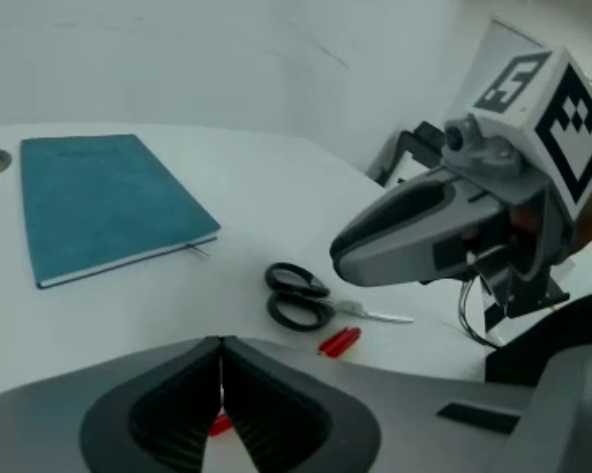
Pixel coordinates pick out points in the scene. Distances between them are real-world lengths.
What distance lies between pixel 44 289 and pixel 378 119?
6.134 ft

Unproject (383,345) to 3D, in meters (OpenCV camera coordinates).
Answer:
(0.083, 0.098, 0.223)

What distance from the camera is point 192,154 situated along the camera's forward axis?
12.58 inches

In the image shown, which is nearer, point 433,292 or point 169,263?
point 169,263

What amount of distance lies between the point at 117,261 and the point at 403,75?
196.3 cm

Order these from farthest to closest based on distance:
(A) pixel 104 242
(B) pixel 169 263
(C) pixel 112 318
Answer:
1. (B) pixel 169 263
2. (A) pixel 104 242
3. (C) pixel 112 318

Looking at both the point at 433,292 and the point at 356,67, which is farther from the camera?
the point at 356,67

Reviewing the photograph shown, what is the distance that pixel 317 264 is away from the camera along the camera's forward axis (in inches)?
10.35

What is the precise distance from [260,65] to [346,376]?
2.690ft

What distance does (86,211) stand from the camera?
0.472 feet

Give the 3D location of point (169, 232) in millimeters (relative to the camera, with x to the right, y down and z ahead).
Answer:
(-99, -2, 177)

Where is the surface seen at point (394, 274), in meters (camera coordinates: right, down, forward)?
(0.061, 0.023, 0.154)

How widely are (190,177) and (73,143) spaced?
15.0cm

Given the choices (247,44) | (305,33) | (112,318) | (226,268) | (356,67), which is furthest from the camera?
(356,67)

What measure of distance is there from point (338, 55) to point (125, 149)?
101.3cm

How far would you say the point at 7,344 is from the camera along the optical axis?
0.216 ft

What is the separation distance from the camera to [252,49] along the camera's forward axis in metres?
0.594

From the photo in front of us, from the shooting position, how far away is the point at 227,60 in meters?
0.562

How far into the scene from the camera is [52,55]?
0.779 ft

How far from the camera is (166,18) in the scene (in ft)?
1.206

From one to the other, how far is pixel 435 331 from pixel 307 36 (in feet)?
2.977

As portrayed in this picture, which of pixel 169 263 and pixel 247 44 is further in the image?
pixel 247 44

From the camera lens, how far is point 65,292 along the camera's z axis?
0.106 meters
